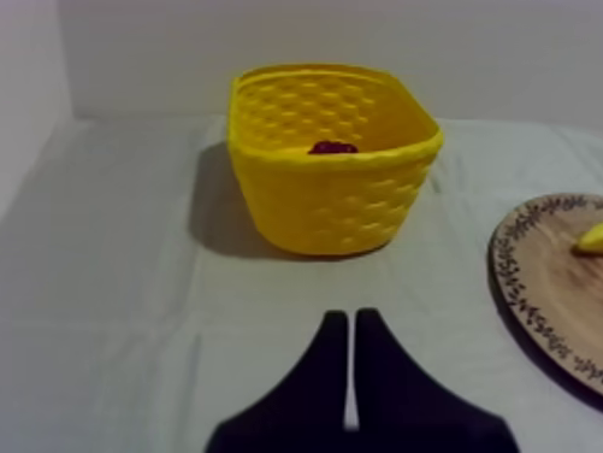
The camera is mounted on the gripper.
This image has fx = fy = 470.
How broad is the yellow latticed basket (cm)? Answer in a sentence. The width of the yellow latticed basket is 17.1 cm.
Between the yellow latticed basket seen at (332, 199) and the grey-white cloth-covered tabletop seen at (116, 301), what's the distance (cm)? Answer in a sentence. The grey-white cloth-covered tabletop lies at a distance from the yellow latticed basket of about 20.9 cm.
